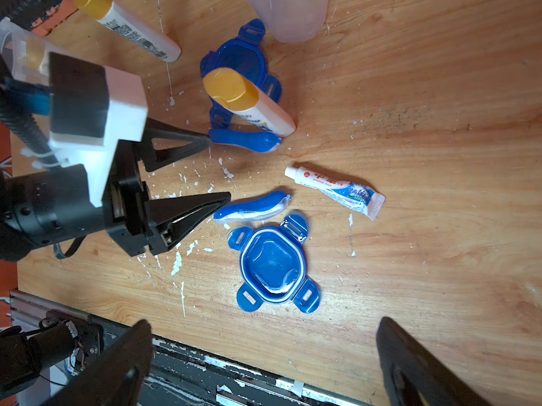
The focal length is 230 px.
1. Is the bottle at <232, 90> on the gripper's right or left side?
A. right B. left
B
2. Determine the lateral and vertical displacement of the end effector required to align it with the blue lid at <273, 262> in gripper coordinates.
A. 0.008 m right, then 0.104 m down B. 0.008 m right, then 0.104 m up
A
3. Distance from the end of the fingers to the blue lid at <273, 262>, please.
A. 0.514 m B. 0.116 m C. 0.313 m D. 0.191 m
D
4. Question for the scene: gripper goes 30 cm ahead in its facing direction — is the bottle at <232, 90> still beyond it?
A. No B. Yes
A
